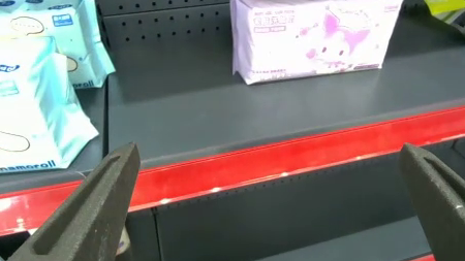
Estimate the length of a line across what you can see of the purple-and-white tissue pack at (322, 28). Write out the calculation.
Actual span ≈ 21.0 cm
Endpoints: (233, 36), (394, 23)
Apparent span = sqrt((394 - 233)^2 + (36 - 23)^2) = 162 px
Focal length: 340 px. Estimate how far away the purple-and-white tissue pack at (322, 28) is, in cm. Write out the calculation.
Distance = focal length * actual span / apparent span = 340 * 21.0 / 162 = 44.1 cm
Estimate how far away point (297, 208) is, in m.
0.83
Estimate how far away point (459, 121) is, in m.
0.42
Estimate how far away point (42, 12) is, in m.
0.39
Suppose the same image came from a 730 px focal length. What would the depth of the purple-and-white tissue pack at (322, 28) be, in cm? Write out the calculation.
Distance = focal length * actual span / apparent span = 730 * 21.0 / 162 = 94.6 cm
